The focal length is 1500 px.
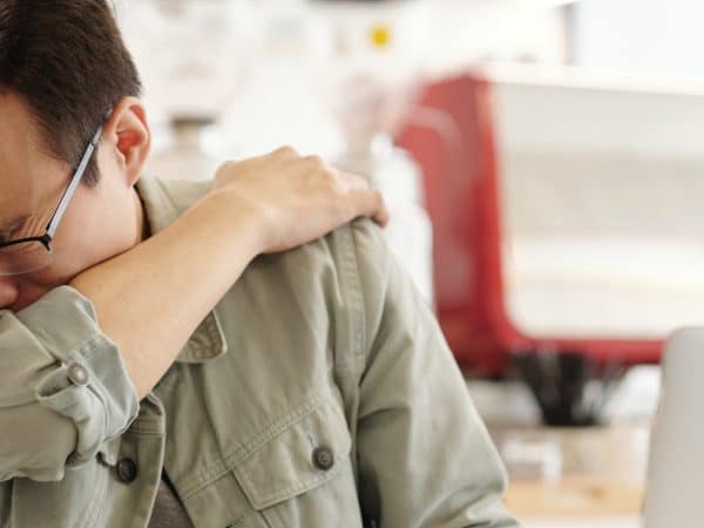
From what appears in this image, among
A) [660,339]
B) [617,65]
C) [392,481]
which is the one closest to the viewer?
[392,481]

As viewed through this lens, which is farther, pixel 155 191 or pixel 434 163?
pixel 434 163

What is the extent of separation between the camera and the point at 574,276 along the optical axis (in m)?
3.14

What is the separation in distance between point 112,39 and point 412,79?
5.32 ft

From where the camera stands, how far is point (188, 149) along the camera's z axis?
7.99 ft

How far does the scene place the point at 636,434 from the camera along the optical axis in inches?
113

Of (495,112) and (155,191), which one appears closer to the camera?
(155,191)

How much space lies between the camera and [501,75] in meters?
3.20

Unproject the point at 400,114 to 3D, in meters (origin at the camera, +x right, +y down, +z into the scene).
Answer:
(0.09, -0.27, 2.71)

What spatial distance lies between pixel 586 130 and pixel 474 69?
0.28m

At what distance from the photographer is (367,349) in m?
1.25

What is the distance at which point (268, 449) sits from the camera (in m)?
1.21

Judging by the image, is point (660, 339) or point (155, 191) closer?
point (155, 191)

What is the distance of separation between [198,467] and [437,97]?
2.18 meters

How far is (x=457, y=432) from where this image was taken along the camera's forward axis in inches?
49.2

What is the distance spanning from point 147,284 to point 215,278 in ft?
0.18

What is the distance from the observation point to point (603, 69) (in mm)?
5018

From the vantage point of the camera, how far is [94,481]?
3.71 feet

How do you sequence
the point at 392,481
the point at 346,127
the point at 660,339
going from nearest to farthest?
the point at 392,481
the point at 346,127
the point at 660,339

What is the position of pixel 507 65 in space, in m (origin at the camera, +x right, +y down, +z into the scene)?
(0.34, -0.43, 3.31)

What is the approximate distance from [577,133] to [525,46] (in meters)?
1.81

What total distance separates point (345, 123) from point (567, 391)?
714 millimetres

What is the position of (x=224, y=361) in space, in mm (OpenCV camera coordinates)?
(-105, 81, 1235)
